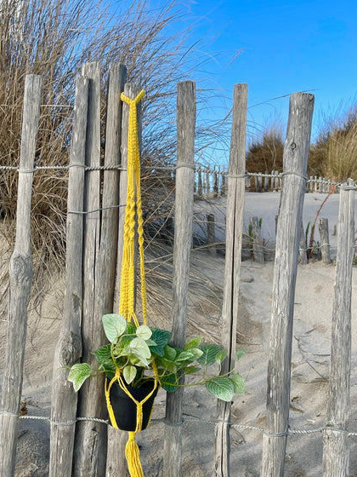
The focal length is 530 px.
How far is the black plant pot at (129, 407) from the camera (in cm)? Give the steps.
Endpoints: (142, 380), (142, 430)
True size ~ 17.2 cm
Apparent size = 430 - 380 = 50 px
Depth = focal length * true size / apparent size = 530 * 17.2 / 50 = 182.3 cm
